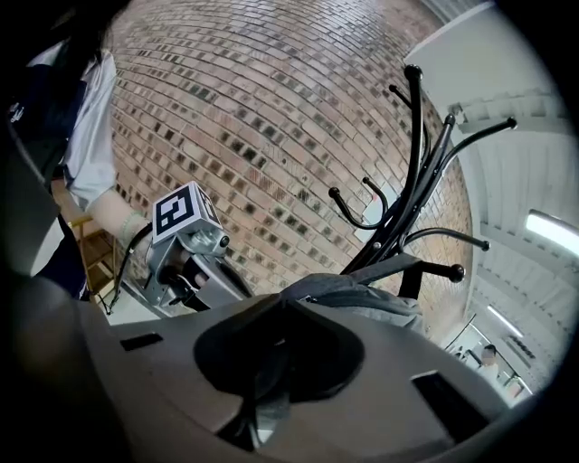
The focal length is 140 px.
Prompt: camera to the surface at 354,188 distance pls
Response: 569 millimeters

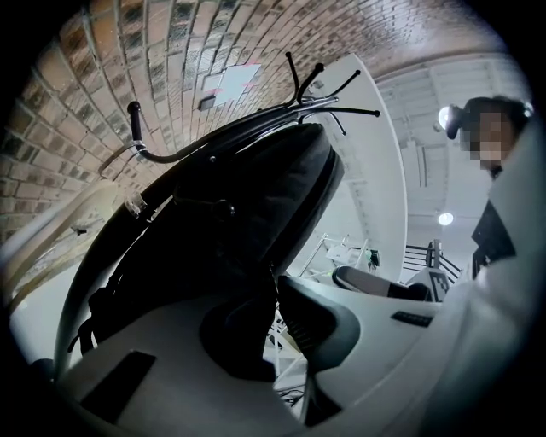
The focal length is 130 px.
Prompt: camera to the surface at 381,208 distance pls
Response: 1680 millimeters

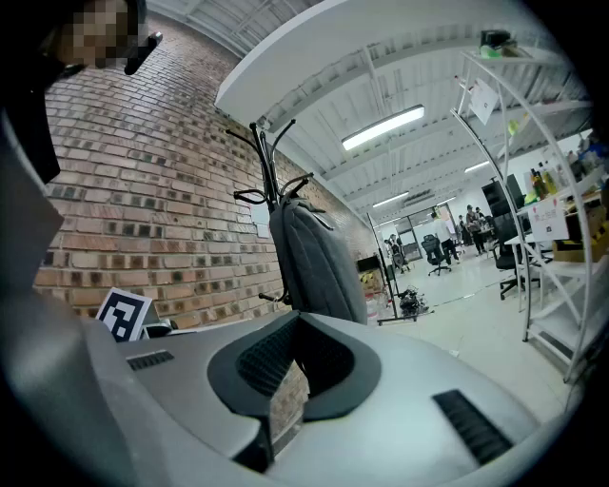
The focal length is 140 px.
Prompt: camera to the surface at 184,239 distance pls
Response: 513 millimeters

